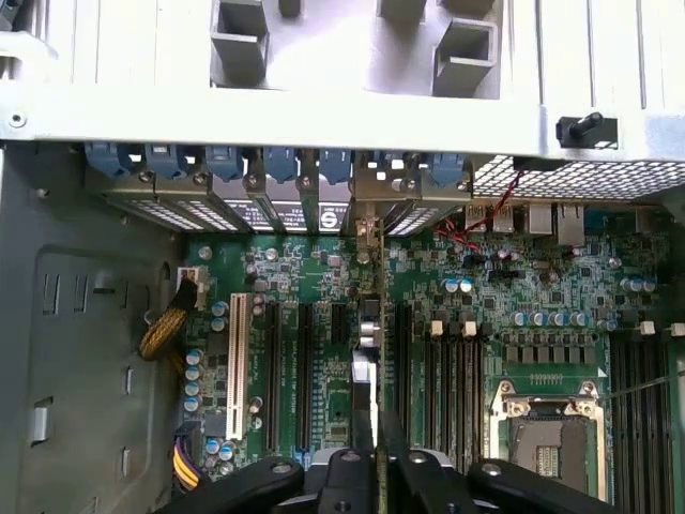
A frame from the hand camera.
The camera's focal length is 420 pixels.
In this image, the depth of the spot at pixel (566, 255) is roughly 11 in.
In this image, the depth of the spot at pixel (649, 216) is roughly 10 in.
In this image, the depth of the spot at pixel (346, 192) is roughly 6 in.
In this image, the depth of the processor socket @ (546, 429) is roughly 11 in.
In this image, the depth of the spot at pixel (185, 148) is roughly 6 in.
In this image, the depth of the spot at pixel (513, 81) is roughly 12 in.
